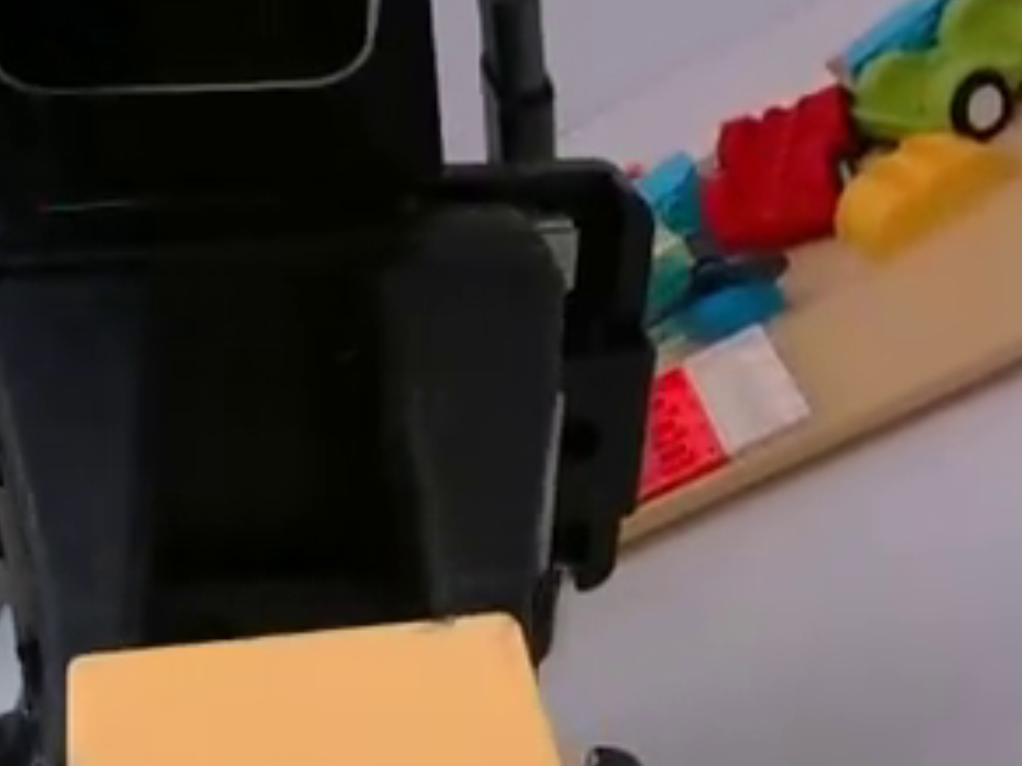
- depth of the yellow block at 918,187
In inches, please. Roughly is fine. Tell me briefly.
- The yellow block at 918,187 lies at roughly 20 inches from the camera.
- Tell me if the yellow block at 918,187 would slide into a 0.7 inches opening without touching the sides. Return a boolean.
- false
